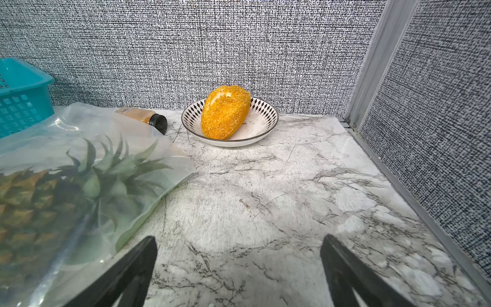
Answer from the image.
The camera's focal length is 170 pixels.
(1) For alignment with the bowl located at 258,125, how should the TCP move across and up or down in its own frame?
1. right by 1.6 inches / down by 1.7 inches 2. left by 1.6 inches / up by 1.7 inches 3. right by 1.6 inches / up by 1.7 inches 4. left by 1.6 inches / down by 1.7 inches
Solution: 1
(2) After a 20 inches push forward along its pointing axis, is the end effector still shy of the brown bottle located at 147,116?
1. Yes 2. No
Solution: 2
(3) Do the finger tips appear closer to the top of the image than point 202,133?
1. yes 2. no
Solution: 2
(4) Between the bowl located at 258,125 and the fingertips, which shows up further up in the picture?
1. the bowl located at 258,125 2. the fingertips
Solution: 1
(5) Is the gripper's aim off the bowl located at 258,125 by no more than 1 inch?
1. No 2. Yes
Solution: 1
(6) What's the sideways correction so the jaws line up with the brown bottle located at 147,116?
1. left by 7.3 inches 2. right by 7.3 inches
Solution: 1
